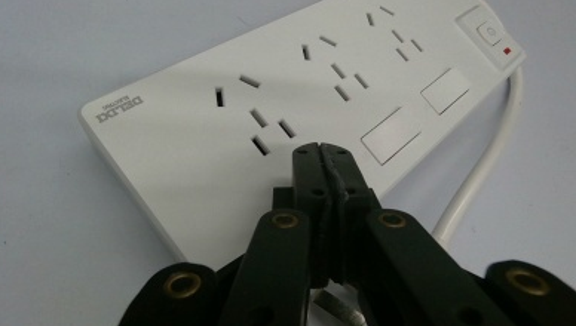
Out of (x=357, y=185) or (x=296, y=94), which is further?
(x=296, y=94)

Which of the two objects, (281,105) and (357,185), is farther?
(281,105)

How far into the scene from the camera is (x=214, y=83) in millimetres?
121

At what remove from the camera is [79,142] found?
124 millimetres

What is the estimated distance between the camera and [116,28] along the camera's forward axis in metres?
0.146

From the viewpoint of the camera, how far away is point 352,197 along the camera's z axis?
0.259 feet

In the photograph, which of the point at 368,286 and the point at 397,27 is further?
the point at 397,27

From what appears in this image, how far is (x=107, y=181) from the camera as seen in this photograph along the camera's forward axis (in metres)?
0.122

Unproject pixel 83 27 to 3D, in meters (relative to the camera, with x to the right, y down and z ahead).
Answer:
(-0.088, -0.059, 0.142)

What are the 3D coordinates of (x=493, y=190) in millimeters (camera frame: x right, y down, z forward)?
(113, 15, 172)

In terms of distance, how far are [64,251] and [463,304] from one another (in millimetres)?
120

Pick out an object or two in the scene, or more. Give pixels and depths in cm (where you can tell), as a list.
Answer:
- strip (279, 86): 12.8 cm
- cable (495, 147)

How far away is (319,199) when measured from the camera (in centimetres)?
8.0

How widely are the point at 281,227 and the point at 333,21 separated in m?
0.114

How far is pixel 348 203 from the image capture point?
0.259ft

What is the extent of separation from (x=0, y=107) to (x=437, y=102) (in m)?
0.178

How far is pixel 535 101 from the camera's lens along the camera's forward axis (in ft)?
0.690
